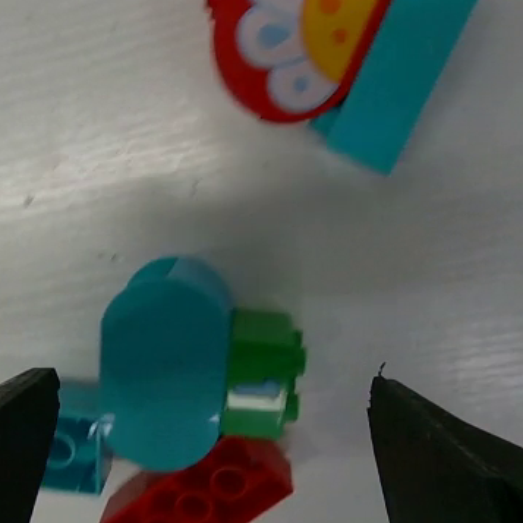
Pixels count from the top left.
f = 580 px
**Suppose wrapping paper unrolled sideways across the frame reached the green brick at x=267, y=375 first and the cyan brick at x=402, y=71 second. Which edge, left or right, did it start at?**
left

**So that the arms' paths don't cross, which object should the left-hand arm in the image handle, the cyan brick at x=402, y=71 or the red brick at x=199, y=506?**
the red brick

